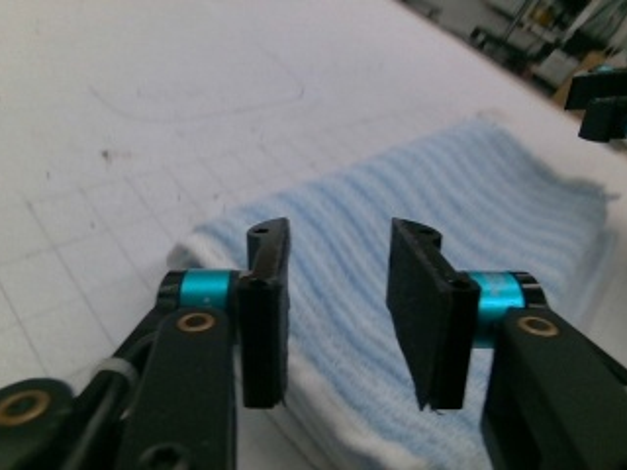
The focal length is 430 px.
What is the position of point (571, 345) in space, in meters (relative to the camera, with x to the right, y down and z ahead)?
(0.039, 0.017, 0.065)

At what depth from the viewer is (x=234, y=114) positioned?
0.813ft

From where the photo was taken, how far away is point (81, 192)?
0.17 metres

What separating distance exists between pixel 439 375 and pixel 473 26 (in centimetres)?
398.7

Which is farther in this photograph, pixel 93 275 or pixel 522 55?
pixel 522 55

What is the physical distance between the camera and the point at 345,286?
0.586ft

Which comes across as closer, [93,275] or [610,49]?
[93,275]

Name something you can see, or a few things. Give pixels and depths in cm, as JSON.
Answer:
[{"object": "towel", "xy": [473, 224], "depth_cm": 25.4}]

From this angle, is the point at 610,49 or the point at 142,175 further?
the point at 610,49

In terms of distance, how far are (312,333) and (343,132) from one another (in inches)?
6.55

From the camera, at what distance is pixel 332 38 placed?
0.41 m

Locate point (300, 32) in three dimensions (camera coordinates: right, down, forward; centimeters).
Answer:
(-1.2, -18.8, 39.1)

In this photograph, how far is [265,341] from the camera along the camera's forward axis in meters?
0.07

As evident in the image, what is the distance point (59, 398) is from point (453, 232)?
0.721 ft

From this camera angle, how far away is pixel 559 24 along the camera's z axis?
338.9 centimetres

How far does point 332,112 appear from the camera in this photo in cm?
29.7

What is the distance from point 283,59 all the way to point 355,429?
11.31 inches

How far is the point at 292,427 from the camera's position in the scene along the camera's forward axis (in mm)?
130
